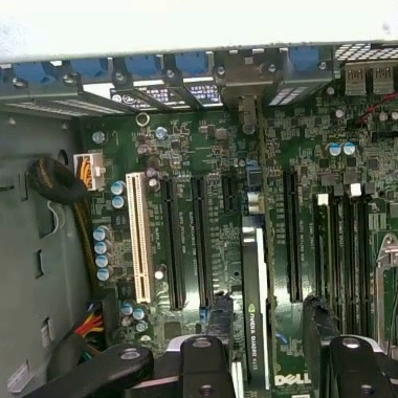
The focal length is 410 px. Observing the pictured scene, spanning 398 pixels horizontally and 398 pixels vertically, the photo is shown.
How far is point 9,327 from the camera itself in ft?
0.672

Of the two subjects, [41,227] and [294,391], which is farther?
[294,391]

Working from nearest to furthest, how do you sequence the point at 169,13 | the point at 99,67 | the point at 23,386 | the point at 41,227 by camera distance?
the point at 169,13, the point at 99,67, the point at 23,386, the point at 41,227

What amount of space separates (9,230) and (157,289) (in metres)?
0.113

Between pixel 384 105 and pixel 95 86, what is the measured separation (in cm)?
18.7

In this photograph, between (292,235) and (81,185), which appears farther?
(292,235)

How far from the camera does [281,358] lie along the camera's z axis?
0.954 feet

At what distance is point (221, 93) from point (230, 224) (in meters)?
0.114

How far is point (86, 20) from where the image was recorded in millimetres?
127

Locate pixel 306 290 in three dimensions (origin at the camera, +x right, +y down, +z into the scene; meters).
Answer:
(0.074, 0.063, 0.281)

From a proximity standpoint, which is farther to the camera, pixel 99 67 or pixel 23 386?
pixel 23 386

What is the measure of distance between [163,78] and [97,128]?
12.6cm

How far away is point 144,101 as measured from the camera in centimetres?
21.8

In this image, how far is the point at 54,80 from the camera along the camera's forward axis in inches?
6.62

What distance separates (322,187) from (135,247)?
13.0 centimetres

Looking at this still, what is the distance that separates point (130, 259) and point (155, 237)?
0.023 metres

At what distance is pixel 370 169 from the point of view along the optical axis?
0.268m

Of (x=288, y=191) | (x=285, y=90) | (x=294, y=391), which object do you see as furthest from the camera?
(x=294, y=391)

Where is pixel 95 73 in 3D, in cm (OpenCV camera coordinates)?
(-3.9, -4.8, 16.1)

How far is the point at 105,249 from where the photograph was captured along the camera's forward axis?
28.4 centimetres

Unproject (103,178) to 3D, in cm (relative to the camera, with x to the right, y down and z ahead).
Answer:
(-6.3, -1.4, 28.2)

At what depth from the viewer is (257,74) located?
0.537 ft

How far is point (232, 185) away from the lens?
0.903 feet
